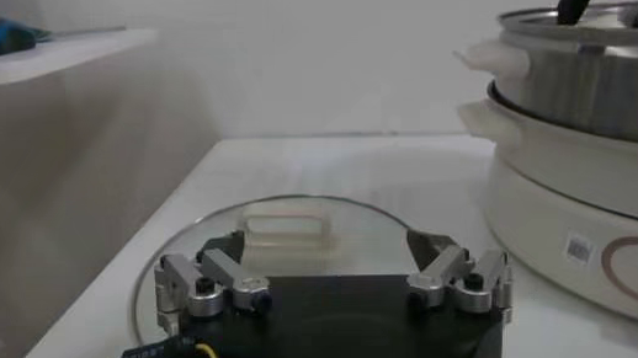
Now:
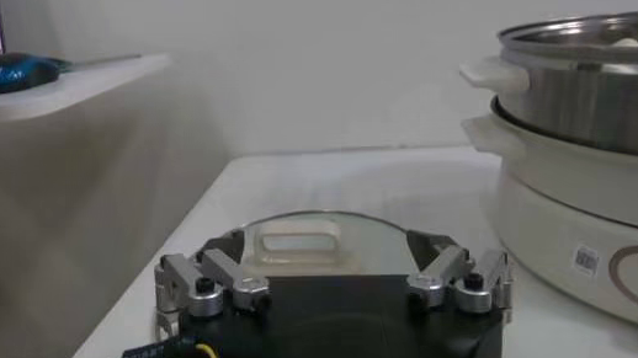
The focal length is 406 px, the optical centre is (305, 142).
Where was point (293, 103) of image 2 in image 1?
[284, 85]
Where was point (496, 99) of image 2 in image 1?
[493, 83]
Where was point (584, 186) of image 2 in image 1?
[581, 174]
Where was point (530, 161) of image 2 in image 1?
[525, 148]
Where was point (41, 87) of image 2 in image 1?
[15, 54]
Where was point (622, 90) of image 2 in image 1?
[627, 74]
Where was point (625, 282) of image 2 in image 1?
[617, 273]
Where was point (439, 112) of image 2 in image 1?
[431, 99]
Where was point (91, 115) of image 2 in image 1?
[73, 89]
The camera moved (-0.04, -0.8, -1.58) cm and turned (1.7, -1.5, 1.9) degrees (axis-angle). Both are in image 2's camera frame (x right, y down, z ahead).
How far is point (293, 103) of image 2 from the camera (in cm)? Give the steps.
Match in image 1: (284, 85)
Lens distortion: small
With the camera's turn undone = (284, 85) rotated by (-1.7, 1.5, -1.9) degrees = (293, 98)
Disparity in y = 98 - 103 = -5 px, too small to triangulate
Estimated depth ~ 72.5 cm
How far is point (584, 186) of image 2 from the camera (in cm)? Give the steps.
Match in image 1: (581, 174)
Lens distortion: small
With the camera's turn undone = (581, 174) rotated by (-1.7, 1.5, -1.9) degrees = (599, 177)
Disparity in x = 599 - 584 = 15 px
Pixels from centre = 599 - 305 = 294 px
Depth = (focal length * move right - pixels from centre * move ahead) / disparity = (406 * (-0.04) - 294 * (-1.58)) / 15 = (-16.24 - (-464.52)) / 15 = 448.28 / 15 = 29.9 cm
